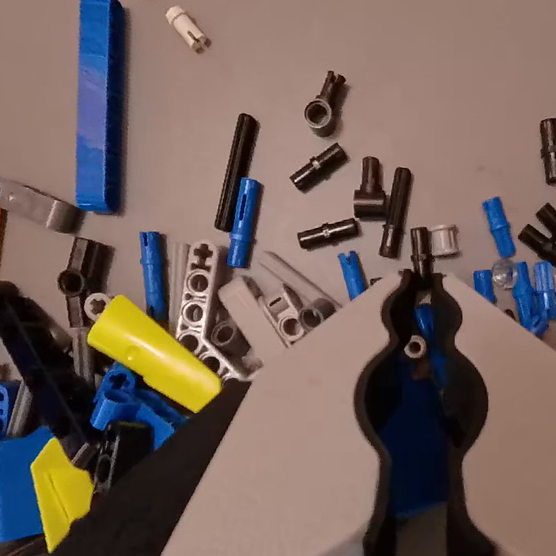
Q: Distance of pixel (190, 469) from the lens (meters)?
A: The camera is 0.084 m from pixel (190, 469).
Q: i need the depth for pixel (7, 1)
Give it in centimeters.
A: 18.5 cm.
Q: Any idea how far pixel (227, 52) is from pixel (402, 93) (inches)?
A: Straight line: 1.9 in.
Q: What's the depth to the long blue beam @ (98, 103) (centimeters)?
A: It's roughly 16.8 cm from the lens.
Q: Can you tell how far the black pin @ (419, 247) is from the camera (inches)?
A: Its depth is about 5.8 in.
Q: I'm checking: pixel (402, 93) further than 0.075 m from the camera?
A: Yep
